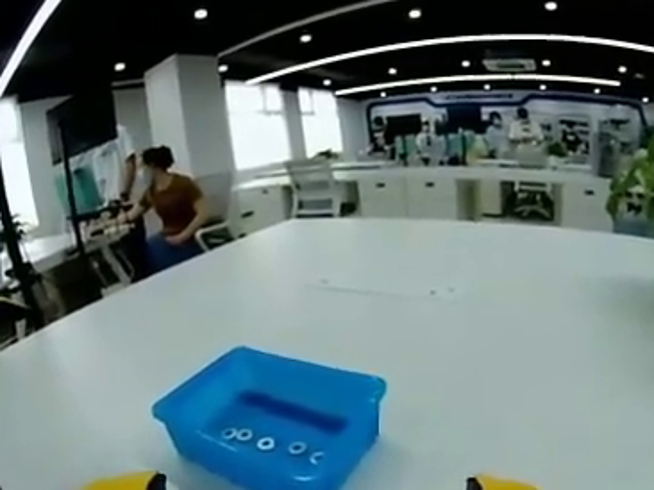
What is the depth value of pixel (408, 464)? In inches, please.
10.1
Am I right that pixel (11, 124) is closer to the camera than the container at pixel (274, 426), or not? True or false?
False
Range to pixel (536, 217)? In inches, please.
168.2
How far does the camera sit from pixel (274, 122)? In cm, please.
591.4
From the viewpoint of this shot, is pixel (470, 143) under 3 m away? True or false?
False
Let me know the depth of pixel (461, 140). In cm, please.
515.9
